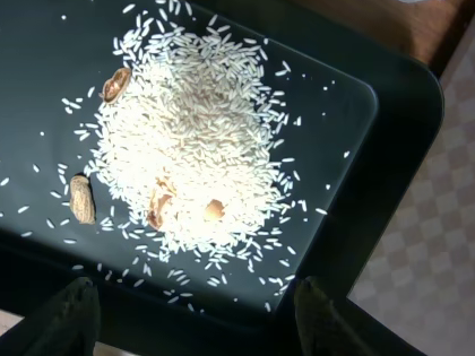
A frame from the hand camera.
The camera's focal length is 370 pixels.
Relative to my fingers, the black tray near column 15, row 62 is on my left.
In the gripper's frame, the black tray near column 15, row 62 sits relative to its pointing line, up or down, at 3.7cm up.
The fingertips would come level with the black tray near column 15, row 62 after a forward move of 12.7cm.
